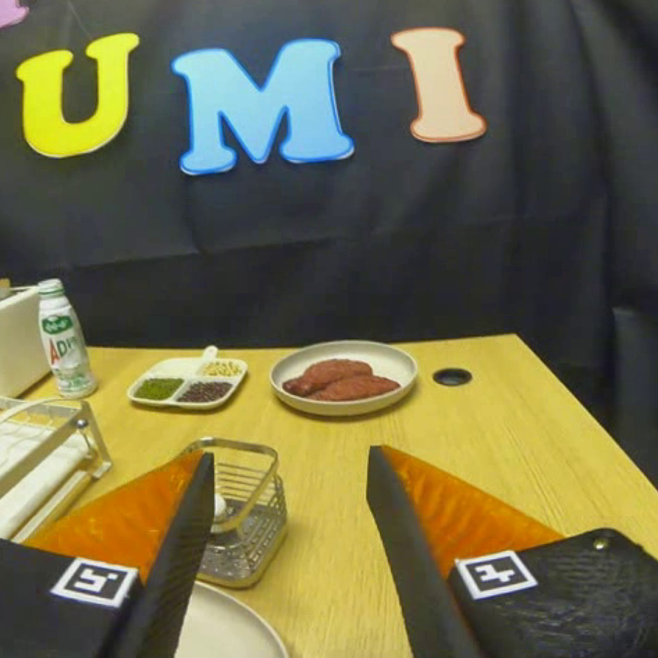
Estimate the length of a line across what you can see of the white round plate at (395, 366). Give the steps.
Physical span ≈ 19.6 cm
Edge pixels: (270, 378), (415, 378)
Span in the image = 415 − 270 = 145 px
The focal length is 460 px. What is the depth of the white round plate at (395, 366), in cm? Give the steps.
Distance from the camera = focal length × physical span / span in the image = 460 × 19.6 / 145 = 62.2 cm
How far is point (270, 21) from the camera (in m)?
0.782
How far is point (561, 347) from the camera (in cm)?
84.6
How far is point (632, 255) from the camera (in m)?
0.700
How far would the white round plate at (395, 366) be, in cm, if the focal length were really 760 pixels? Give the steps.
Distance from the camera = focal length × physical span / span in the image = 760 × 19.6 / 145 = 102.7 cm
